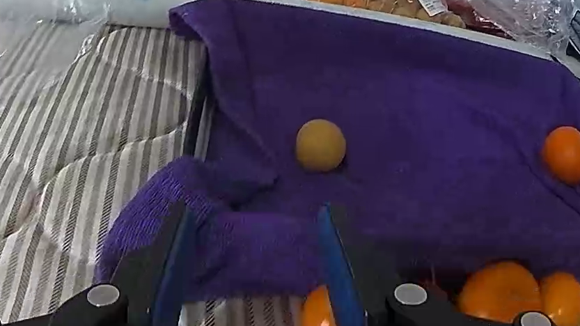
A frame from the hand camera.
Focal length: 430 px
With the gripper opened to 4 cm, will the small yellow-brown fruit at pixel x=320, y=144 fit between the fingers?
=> yes
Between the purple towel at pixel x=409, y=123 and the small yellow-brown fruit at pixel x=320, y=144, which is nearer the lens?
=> small yellow-brown fruit
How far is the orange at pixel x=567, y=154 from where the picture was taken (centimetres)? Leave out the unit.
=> 22.4
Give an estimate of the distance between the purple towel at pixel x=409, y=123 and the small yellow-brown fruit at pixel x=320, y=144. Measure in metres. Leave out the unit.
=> 0.090
